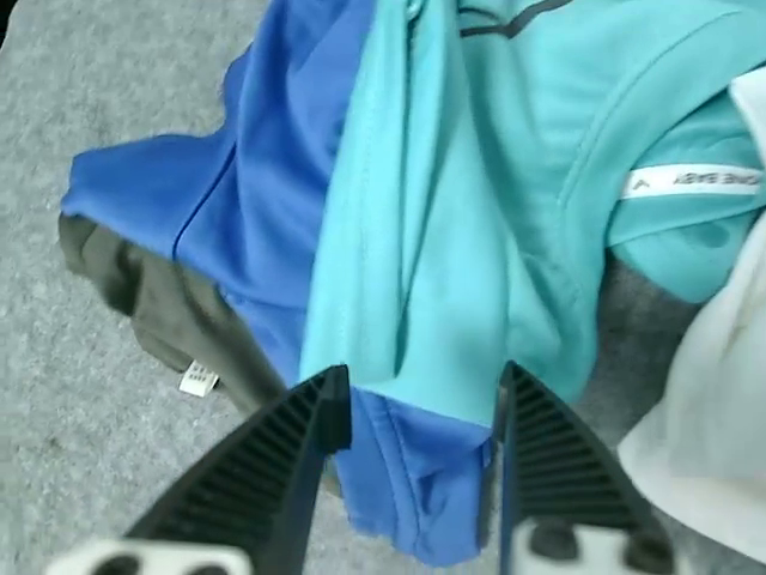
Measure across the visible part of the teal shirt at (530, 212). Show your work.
Actual size ≈ 13.5 cm
Endpoints: (326, 212), (754, 212)
Size in pixels = 754 − 326 = 428 px
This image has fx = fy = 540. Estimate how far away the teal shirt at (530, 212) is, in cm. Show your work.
Distance from the camera = focal length × actual size ÷ size in pixels = 540 × 13.5 ÷ 428 = 17.0 cm
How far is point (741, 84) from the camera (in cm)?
16.9
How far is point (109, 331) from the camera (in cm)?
26.9
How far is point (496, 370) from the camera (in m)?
0.17
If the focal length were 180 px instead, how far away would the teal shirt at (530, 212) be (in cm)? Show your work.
Distance from the camera = focal length × actual size ÷ size in pixels = 180 × 13.5 ÷ 428 = 5.7 cm
